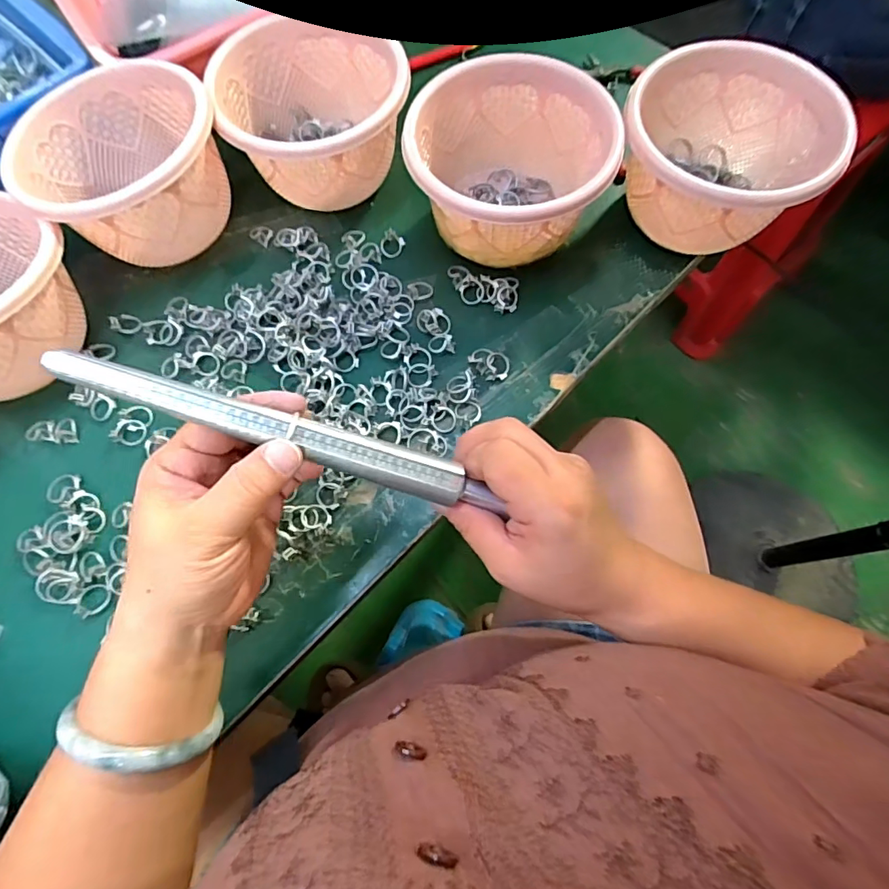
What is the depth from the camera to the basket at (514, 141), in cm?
38.5
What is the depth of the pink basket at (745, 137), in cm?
38.2
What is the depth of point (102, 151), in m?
0.347
